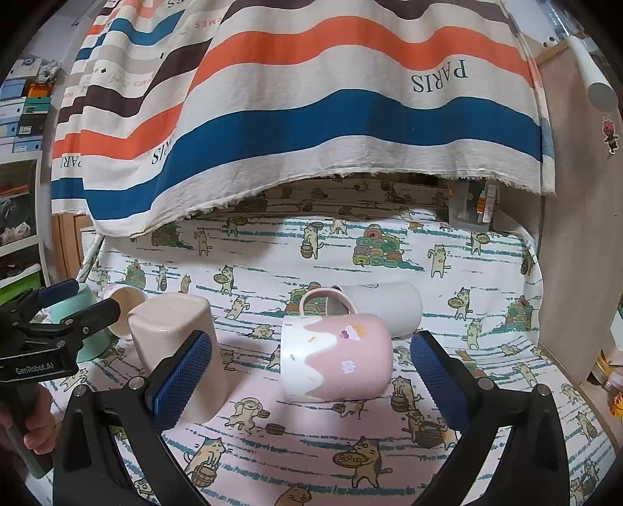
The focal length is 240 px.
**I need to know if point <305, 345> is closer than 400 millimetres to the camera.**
yes

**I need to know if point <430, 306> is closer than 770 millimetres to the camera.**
yes

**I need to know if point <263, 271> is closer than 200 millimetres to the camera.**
no

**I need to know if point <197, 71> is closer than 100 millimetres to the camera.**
no

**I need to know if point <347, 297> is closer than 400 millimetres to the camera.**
yes

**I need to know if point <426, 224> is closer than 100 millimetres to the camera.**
no

